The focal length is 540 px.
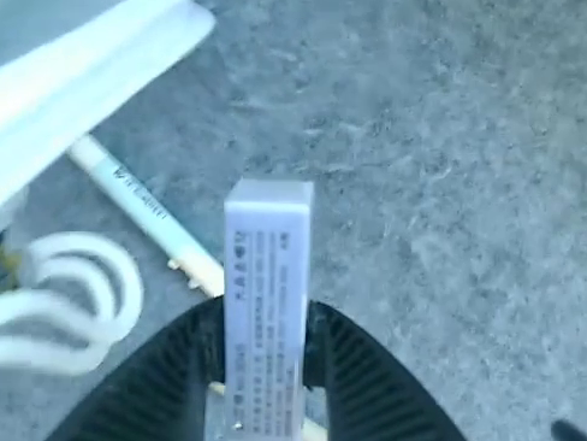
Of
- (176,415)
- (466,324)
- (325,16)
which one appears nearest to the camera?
(176,415)

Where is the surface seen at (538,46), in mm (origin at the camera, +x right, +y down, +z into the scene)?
(97, -69, 214)

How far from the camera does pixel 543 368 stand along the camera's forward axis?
24.4cm

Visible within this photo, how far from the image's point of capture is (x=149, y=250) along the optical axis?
23.4 cm

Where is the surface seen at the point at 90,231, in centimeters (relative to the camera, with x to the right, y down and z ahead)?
(-8.6, 0.5, 23.2)

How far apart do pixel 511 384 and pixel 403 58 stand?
15.2 cm

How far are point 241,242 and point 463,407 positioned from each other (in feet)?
0.61

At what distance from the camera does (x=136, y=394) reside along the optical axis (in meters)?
0.09

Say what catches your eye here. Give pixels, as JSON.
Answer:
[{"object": "white eraser", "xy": [268, 242]}]

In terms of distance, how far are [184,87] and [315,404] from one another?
0.496ft

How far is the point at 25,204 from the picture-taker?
230 millimetres

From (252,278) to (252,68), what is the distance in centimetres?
13.0

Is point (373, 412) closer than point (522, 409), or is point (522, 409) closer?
point (373, 412)

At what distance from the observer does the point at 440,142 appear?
222 millimetres

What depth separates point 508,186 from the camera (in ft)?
0.74

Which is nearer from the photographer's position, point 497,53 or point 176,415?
point 176,415

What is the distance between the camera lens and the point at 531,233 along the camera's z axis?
23.1 cm

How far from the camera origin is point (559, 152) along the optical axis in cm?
22.3
